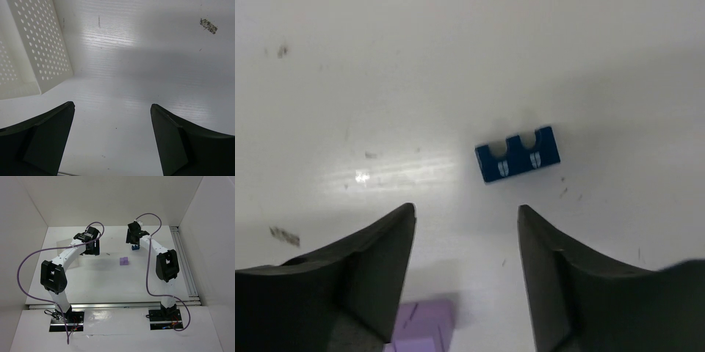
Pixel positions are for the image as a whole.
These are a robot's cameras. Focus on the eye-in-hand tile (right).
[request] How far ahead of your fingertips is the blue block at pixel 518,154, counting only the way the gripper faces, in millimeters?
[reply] 68 mm
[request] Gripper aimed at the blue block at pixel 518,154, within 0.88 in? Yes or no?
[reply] No
